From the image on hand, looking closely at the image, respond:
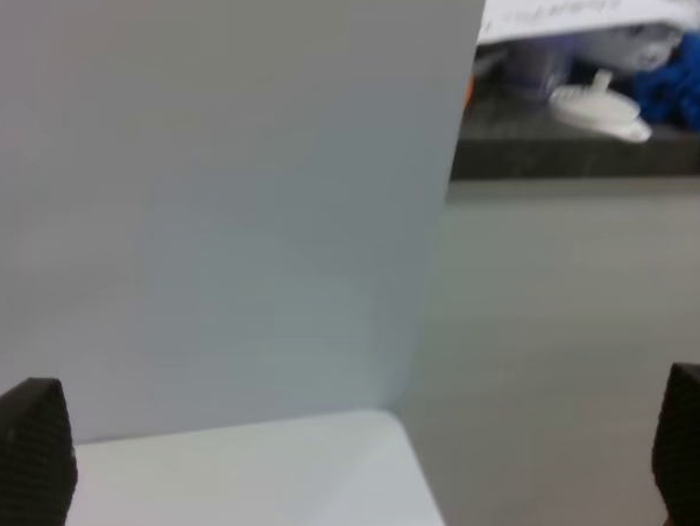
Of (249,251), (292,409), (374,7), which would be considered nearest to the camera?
(374,7)

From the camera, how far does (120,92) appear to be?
42.9 cm

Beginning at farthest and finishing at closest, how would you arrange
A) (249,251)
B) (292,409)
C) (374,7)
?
(292,409) → (249,251) → (374,7)

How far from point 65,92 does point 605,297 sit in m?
0.54

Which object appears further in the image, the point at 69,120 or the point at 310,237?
the point at 310,237

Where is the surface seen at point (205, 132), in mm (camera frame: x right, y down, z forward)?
(-94, -85, 460)

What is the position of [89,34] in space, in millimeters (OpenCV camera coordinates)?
(-148, -130, 403)

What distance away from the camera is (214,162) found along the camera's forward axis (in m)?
0.48

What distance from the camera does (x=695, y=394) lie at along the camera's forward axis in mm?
110

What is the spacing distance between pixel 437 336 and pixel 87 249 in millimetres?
333

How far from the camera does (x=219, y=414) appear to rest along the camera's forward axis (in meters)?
0.65

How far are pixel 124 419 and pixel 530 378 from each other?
1.346ft

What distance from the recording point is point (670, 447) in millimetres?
119

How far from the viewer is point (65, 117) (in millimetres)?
430

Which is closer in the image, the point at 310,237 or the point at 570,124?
the point at 310,237

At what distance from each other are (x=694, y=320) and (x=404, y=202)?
1.412 ft

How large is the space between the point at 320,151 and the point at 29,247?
0.21 meters

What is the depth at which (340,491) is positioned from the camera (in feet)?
2.04

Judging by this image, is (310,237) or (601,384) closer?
(310,237)

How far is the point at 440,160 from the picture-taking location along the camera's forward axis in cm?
52.3

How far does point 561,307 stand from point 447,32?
0.35m

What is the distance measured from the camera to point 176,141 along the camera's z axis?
0.46 metres

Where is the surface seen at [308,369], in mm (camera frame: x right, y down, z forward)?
(-38, 96, 637)
